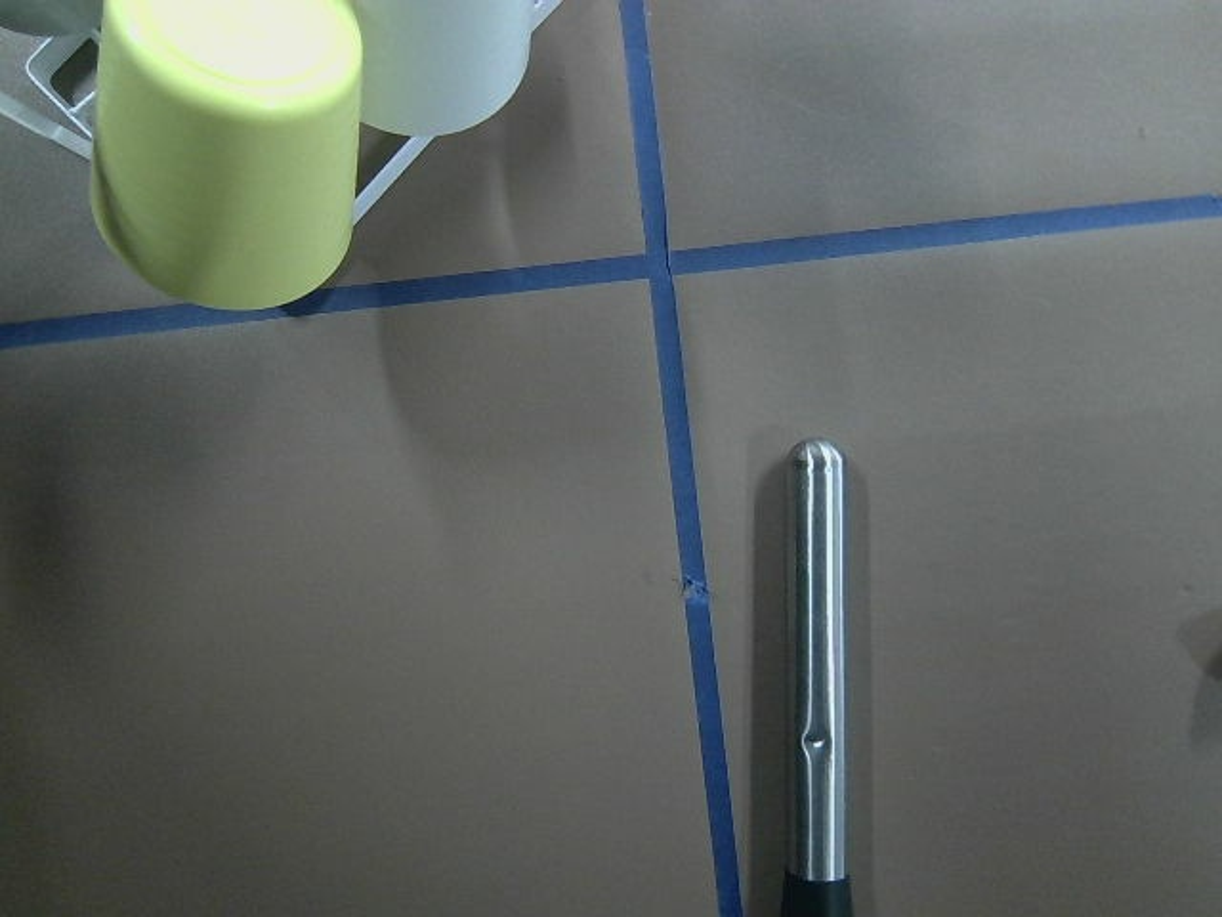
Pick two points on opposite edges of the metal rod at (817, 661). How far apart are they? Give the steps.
Actual size ≈ 2.0 cm
Edge pixels: (791, 661), (842, 661)
Size in the image = 842 − 791 = 51 px
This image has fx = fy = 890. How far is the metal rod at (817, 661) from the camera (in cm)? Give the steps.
Depth = focal length × actual size / size in the image = 890 × 2.0 / 51 = 34.9 cm
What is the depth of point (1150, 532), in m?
0.37
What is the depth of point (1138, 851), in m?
0.37
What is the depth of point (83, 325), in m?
0.36
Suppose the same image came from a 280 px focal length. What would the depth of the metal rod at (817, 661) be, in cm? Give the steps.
Depth = focal length × actual size / size in the image = 280 × 2.0 / 51 = 11.0 cm
